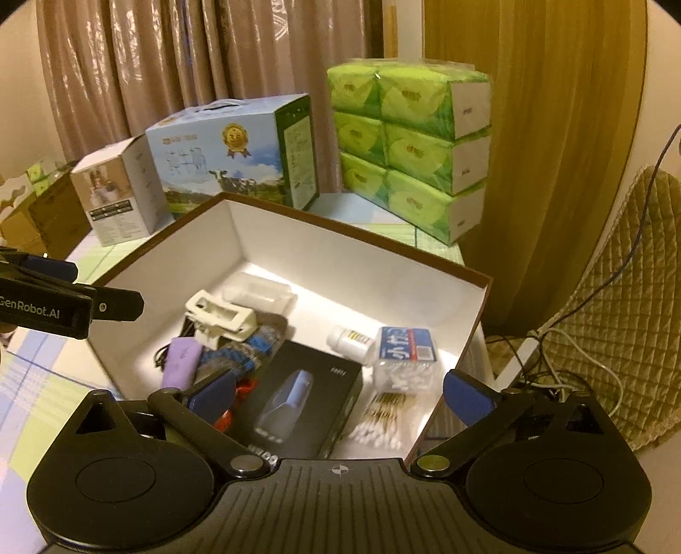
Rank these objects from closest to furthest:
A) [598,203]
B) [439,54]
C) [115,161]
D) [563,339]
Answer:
[439,54] < [115,161] < [598,203] < [563,339]

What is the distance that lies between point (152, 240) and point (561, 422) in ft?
1.263

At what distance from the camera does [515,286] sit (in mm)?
720

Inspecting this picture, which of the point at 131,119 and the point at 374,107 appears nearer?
the point at 374,107

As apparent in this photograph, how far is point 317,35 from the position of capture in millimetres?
960

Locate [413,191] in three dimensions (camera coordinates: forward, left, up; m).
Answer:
(0.447, -0.112, 0.154)

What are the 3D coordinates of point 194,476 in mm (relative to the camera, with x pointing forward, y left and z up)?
(49, 28, -35)

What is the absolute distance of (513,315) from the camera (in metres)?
0.791

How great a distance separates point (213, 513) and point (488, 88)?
45.9cm

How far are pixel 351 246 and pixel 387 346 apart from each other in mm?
103

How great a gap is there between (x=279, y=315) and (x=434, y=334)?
166 millimetres

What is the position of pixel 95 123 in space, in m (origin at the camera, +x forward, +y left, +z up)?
(1.149, 1.313, 0.924)

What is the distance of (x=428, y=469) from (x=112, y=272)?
0.357 metres

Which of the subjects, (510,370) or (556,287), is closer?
(510,370)

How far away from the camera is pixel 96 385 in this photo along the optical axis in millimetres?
311

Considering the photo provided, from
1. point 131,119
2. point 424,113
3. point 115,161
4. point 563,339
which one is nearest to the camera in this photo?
point 424,113

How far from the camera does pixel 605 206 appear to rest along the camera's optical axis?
53.0 cm

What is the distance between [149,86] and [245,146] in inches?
48.01

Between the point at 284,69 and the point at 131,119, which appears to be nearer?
the point at 284,69

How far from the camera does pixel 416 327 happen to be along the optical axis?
12.77 inches

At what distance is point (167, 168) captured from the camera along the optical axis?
0.478 m

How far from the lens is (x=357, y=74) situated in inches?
15.38

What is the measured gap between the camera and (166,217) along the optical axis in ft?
1.896
